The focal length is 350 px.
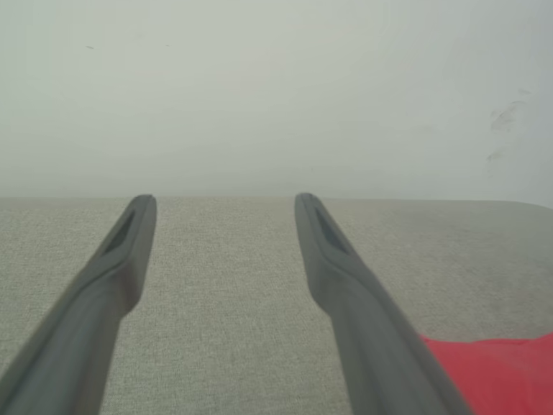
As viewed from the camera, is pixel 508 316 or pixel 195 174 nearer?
pixel 508 316

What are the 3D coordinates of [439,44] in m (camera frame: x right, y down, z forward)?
(0.306, -0.307, 0.666)

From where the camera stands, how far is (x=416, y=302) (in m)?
0.340

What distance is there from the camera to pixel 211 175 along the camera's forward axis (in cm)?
65.7

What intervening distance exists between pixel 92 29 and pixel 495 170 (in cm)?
90.1

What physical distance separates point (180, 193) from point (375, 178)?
0.413m

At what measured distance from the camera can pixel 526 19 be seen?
2.281 ft

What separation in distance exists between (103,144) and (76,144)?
0.044 m

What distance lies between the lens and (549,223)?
0.571m

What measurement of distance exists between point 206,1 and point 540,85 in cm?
73.7

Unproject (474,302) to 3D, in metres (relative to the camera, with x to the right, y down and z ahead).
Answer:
(0.185, 0.088, 0.354)

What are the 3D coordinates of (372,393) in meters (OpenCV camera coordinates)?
(0.016, 0.032, 0.065)

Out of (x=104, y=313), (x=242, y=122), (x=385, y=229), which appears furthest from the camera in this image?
(x=242, y=122)

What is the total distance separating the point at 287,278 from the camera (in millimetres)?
338

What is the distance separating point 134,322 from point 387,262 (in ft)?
0.856

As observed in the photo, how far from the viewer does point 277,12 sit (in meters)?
0.549

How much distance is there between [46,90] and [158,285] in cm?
41.8

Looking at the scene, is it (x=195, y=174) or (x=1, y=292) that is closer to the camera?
(x=1, y=292)

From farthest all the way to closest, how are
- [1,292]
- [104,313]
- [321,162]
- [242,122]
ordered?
[321,162] > [242,122] > [1,292] > [104,313]

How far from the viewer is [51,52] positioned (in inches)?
18.97

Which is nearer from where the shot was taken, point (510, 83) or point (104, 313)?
point (104, 313)

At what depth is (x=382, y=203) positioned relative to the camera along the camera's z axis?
21.31 inches

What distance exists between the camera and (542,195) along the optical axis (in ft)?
3.191
